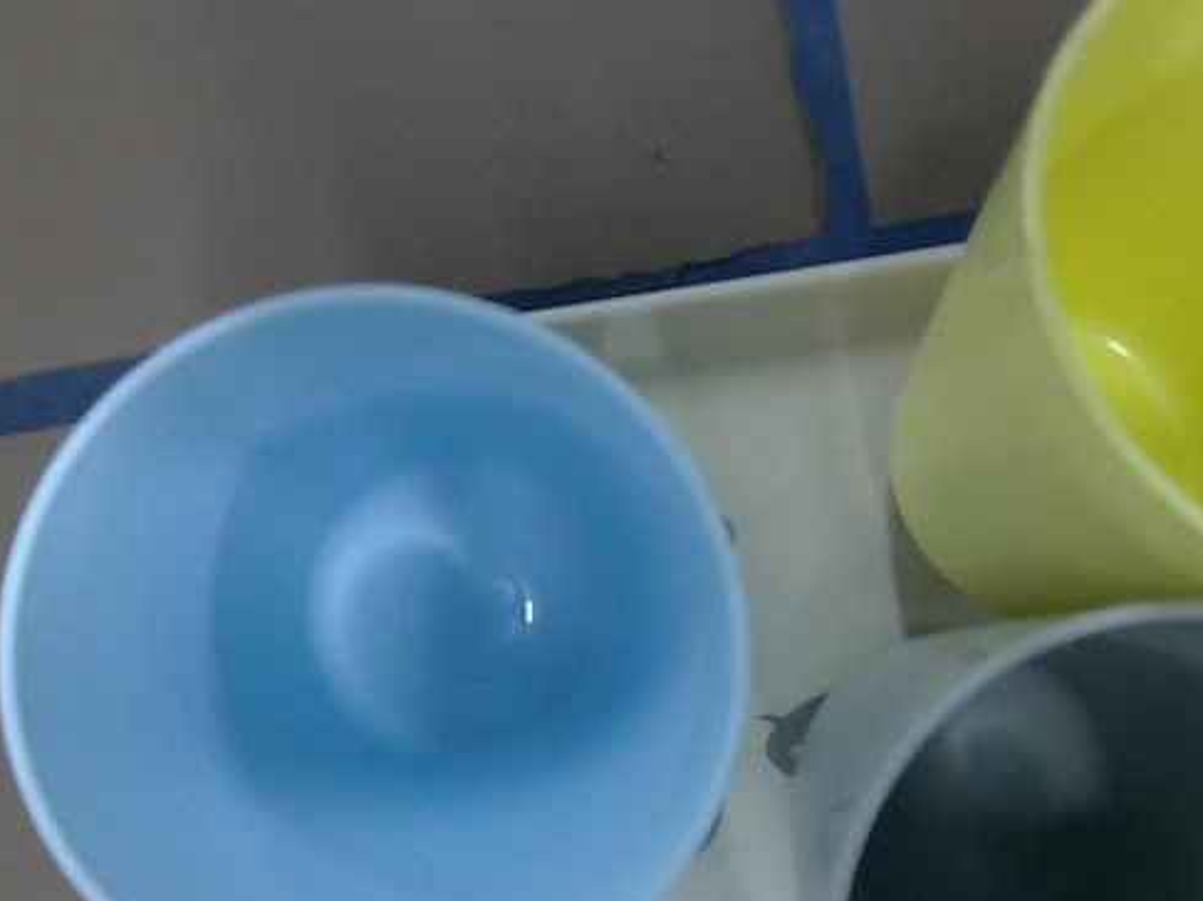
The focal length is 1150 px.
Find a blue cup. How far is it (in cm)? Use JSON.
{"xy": [372, 642], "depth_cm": 19.3}
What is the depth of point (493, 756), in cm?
18.9
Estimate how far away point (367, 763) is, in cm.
17.8
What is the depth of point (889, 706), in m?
0.143
